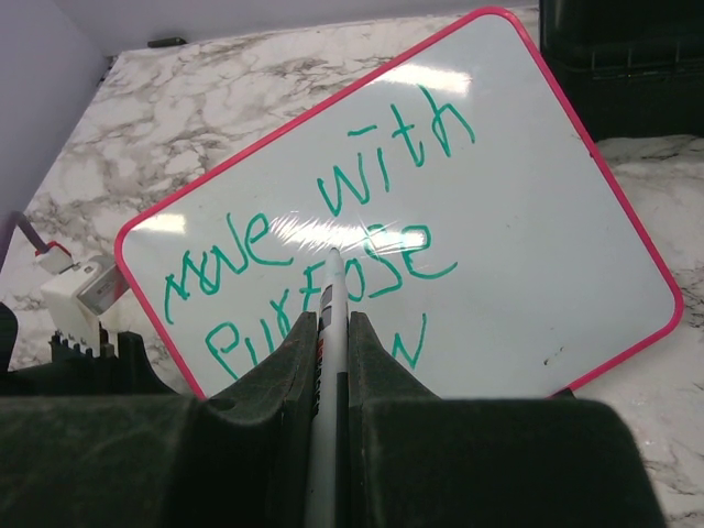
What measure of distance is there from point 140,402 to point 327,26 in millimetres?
710

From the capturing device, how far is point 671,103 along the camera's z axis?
0.362 m

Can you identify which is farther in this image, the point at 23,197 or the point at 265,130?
the point at 23,197

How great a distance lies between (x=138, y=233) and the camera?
1.070 feet

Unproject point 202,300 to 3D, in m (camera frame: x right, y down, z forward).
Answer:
(-0.115, 0.026, 0.326)

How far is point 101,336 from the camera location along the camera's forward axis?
0.326 meters

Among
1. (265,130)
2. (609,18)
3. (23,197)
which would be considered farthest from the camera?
(23,197)

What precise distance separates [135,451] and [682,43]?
16.55 inches

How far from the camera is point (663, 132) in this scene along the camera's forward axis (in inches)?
16.08

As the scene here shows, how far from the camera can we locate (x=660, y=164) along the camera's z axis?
1.321 ft

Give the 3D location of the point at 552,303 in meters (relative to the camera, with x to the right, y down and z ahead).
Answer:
(0.146, 0.027, 0.317)

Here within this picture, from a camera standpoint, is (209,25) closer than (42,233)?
No

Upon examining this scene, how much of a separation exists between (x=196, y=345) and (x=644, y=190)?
1.363 feet

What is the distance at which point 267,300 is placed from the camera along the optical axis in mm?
325

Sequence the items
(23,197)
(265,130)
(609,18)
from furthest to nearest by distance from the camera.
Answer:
(23,197) > (265,130) > (609,18)

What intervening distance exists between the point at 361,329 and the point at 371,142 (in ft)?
0.731

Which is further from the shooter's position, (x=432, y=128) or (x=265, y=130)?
(x=265, y=130)

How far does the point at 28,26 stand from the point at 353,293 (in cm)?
76.8

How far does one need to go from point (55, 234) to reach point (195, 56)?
35.7cm

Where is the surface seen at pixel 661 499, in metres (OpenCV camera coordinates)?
(0.214, 0.163, 0.297)

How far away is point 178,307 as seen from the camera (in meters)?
0.327

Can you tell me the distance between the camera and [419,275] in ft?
1.050

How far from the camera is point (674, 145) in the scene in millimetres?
407
